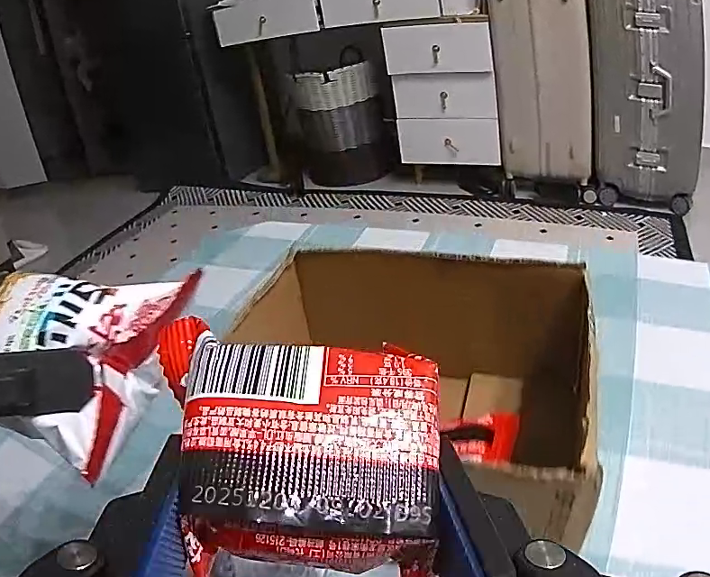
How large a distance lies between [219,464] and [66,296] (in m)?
0.106

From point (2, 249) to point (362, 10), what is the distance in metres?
1.600

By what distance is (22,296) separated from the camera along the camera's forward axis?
0.562ft

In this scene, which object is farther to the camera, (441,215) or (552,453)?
(441,215)

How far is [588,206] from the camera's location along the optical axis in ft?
5.865

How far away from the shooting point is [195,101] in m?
2.244

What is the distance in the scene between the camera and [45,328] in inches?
6.33

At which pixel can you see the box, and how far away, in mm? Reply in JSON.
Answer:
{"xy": [562, 485], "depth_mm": 207}

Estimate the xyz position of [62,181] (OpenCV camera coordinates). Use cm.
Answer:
(-179.9, -68.9, 305.3)

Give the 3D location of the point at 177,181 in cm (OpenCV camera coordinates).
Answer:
(-85.6, -52.7, 255.9)

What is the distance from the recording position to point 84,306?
16.8 centimetres

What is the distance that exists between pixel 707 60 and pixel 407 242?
2219 millimetres

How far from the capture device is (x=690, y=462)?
30.6 centimetres

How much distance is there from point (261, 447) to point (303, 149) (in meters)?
2.278

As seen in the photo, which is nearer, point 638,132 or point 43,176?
point 638,132

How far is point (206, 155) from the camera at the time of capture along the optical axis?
237.6 centimetres

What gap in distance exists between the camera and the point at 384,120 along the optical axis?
2147mm

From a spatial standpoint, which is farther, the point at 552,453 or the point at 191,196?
the point at 191,196
